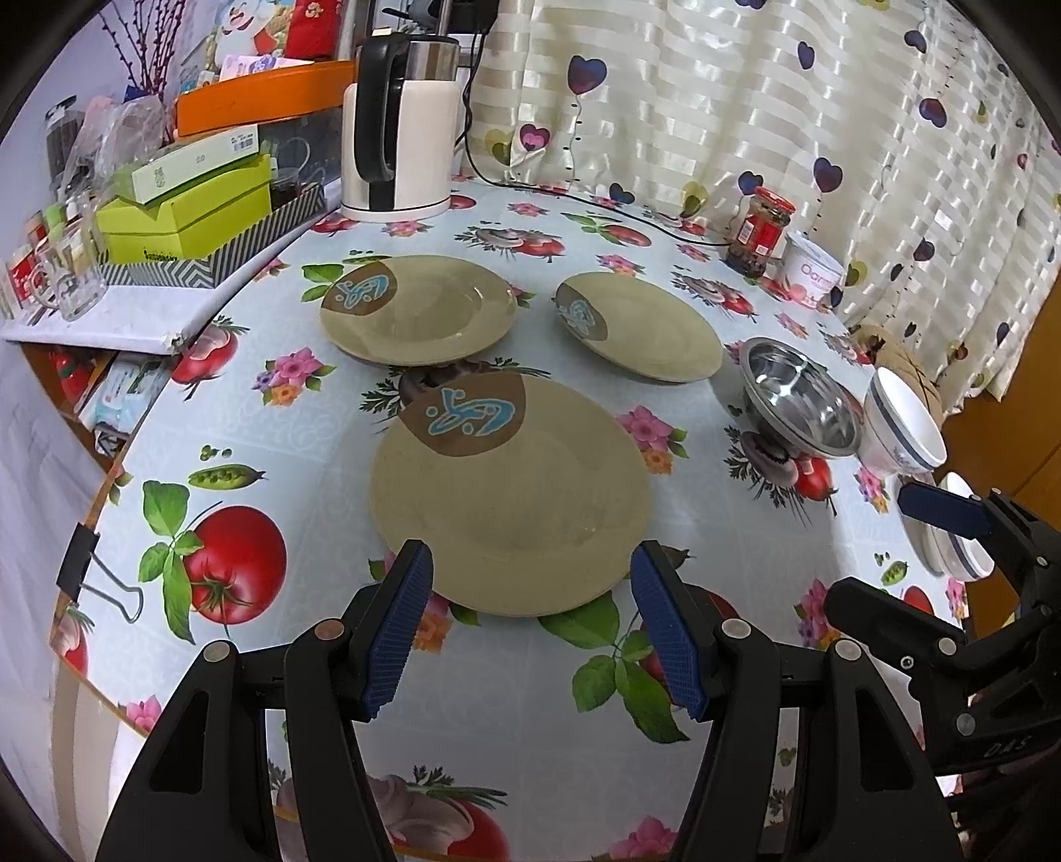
the beige plate at 524,489 how wide

146 millimetres

Could you estimate how far the beige plate at 524,489 is from the camera?

218 millimetres

Quick one: depth of the white kettle?

306 millimetres

In this picture, how far from the camera is the shiny steel bowl?

310 millimetres

